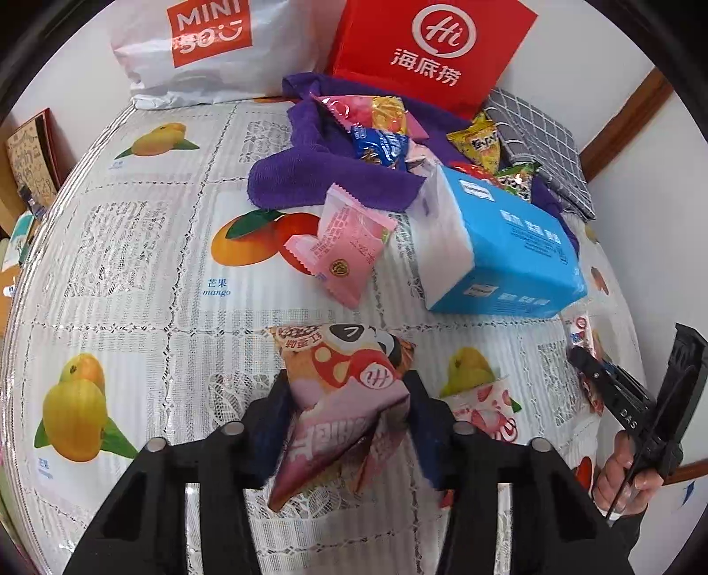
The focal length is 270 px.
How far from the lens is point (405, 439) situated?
0.433 ft

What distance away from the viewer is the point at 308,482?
77 millimetres

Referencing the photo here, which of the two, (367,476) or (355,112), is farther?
(355,112)

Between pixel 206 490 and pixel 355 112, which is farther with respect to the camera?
pixel 355 112

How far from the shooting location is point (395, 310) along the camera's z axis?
0.167 meters

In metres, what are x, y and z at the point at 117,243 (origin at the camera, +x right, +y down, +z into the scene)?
(-0.155, -0.043, 0.131)

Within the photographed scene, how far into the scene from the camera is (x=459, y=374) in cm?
16.1

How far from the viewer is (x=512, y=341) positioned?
186mm

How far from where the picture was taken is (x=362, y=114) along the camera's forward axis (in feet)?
0.654

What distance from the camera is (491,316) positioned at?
18.9 cm

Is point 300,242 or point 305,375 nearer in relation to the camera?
point 305,375

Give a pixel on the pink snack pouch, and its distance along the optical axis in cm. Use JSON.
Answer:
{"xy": [341, 398], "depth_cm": 9.0}

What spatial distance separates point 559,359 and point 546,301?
2.84 inches

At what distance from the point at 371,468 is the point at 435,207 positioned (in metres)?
0.155

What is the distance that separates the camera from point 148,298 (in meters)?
0.126

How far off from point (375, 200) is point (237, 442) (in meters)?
0.178

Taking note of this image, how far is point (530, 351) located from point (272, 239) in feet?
0.710

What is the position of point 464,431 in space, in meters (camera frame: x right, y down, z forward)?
(0.037, 0.039, 0.073)
